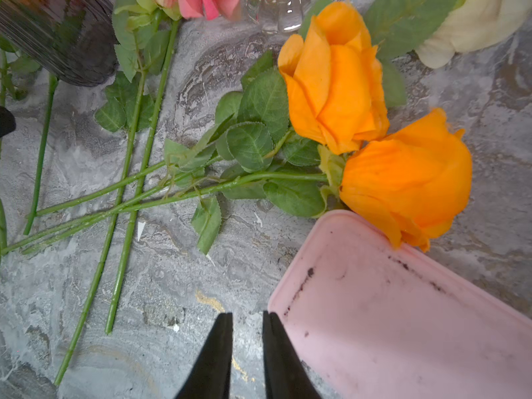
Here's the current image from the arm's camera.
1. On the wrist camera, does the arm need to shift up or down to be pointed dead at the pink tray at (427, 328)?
Nudge it down.
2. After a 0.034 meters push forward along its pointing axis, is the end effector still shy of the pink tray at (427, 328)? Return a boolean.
False
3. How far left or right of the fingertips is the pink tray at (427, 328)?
It comes to 0.095 meters right.
